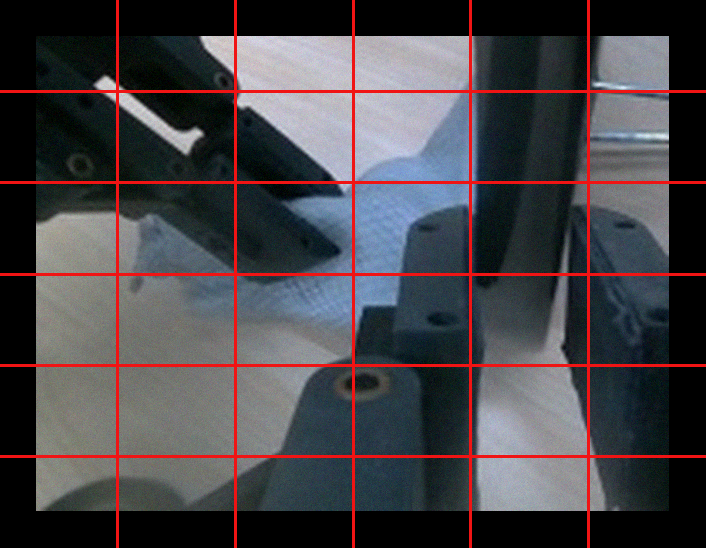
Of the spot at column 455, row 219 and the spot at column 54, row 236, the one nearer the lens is the spot at column 455, row 219.
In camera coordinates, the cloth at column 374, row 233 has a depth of nineteen centimetres.
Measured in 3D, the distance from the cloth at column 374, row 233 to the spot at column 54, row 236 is thirteen centimetres.
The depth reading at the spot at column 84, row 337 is twenty-four centimetres.
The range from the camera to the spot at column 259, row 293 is twenty centimetres.
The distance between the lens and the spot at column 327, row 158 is twenty-four centimetres.
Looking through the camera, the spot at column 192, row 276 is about twenty-one centimetres away.
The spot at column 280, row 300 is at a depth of twenty centimetres.
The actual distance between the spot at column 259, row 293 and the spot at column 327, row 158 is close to six centimetres.
